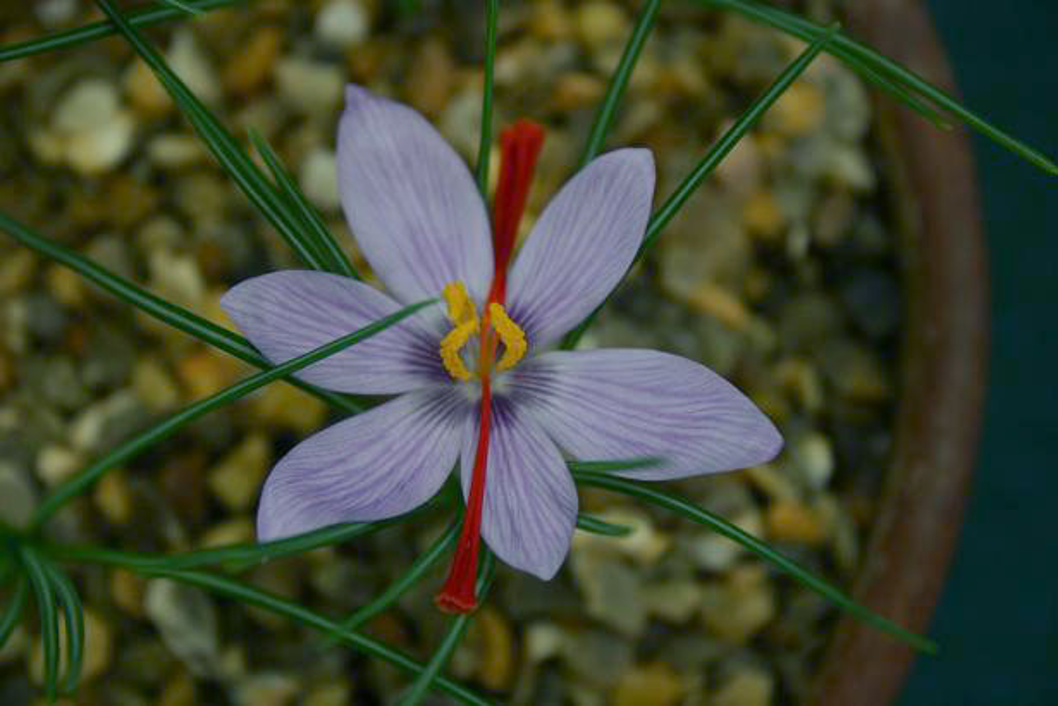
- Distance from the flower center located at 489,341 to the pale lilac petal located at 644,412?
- 0.8 inches.
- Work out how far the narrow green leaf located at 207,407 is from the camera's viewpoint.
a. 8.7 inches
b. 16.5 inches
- a
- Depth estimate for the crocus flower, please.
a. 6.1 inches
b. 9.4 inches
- b
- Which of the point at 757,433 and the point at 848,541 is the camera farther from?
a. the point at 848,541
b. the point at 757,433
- a
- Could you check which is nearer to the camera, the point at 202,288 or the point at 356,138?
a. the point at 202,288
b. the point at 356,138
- b
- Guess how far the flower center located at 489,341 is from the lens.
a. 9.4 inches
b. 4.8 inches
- a
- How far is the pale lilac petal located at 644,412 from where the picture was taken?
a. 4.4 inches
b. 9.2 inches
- b
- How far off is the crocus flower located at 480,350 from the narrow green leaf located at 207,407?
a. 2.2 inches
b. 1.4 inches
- b
